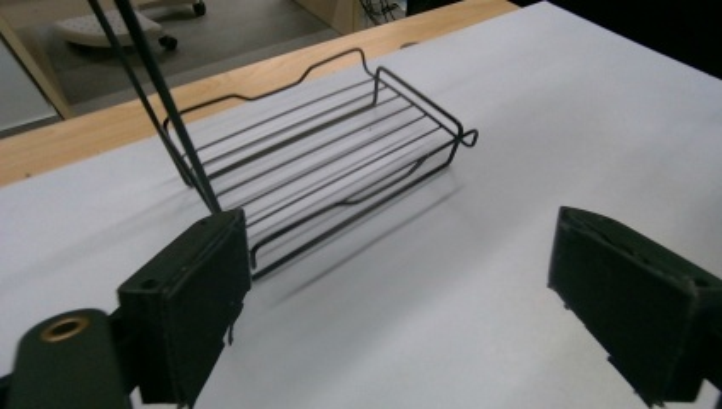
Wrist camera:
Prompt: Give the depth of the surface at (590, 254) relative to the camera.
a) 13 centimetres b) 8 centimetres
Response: b) 8 centimetres

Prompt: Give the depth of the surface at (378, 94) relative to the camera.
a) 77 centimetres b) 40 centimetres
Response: b) 40 centimetres

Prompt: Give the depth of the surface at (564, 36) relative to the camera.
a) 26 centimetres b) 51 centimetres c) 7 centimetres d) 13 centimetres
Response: b) 51 centimetres

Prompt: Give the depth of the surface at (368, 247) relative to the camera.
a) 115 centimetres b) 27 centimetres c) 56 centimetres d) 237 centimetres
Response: b) 27 centimetres

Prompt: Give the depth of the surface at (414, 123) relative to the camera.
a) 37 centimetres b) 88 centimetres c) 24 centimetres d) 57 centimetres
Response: a) 37 centimetres

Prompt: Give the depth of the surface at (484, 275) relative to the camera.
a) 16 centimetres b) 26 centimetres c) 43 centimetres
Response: b) 26 centimetres

